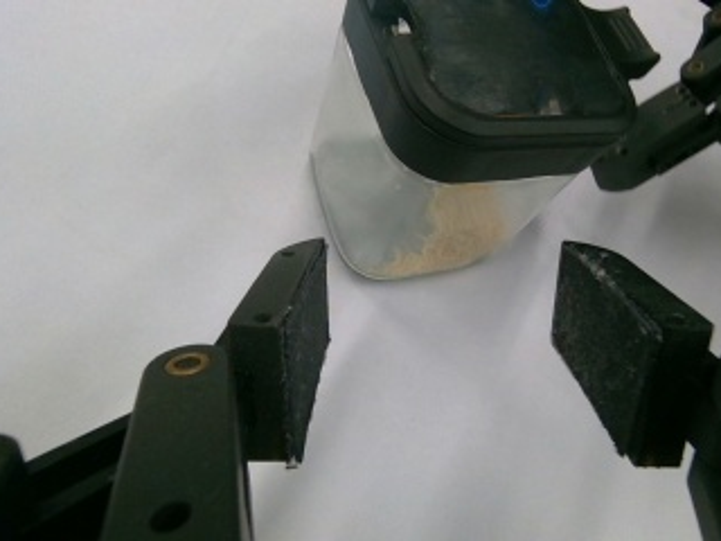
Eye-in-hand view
What depth would a depth sensor at the camera report for the spot at pixel 438,161? In meters, please. Reply in plain English.
=> Somewhere near 0.126 m.
Tell me if the spot at pixel 298,273 is nearer to the camera than 0.05 m.
=> no
depth from camera for the spot at pixel 307,298
In meters, please. Reply in plain English.
=> It's 0.091 m away.
Let me know the depth of the spot at pixel 199,46. In meters, please. Reply in plain English.
=> The depth is 0.218 m.
how far is it the spot at pixel 289,231 to the spot at pixel 438,161
In meters, please. Reply in plain English.
=> Around 0.080 m, point to point.
Can you measure the spot at pixel 697,327 to the spot at pixel 503,131? In meters, please. Reply in plain English.
=> That's roughly 0.069 m.
Looking at this photo, what's the depth of the spot at pixel 503,131? In meters, please. Reply in plain English.
=> About 0.119 m from the camera.
From where the camera is, is the spot at pixel 697,327 the more distant one compared to the spot at pixel 289,231?
=> no
